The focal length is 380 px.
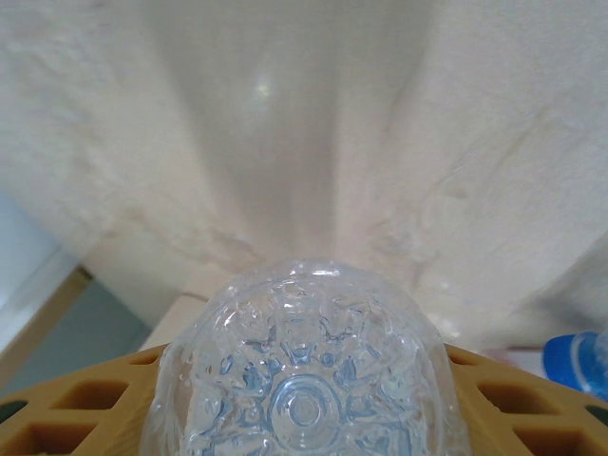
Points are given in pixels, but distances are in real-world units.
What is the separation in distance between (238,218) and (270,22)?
0.145m

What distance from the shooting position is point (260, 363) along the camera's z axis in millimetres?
84

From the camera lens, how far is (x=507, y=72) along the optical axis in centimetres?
11.3

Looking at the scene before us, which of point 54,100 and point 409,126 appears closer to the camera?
point 409,126

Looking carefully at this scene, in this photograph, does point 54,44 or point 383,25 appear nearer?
point 383,25

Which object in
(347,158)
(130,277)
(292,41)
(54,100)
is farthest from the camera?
(130,277)

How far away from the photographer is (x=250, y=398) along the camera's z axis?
0.262 feet

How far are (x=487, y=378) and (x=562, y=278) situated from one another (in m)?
0.131

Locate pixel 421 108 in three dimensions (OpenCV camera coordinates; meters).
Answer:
(0.043, -0.042, 0.135)

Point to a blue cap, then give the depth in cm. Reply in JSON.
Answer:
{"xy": [578, 359], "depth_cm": 17.1}

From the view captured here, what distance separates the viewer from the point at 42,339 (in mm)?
701

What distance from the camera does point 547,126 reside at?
121 mm

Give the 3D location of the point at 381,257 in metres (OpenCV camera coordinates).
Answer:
(0.047, 0.019, 0.222)

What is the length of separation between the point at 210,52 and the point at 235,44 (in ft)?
0.048

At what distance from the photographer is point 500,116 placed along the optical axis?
0.125 m

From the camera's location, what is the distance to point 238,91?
16.5cm

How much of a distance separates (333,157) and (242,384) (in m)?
0.116

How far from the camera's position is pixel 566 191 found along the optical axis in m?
0.136
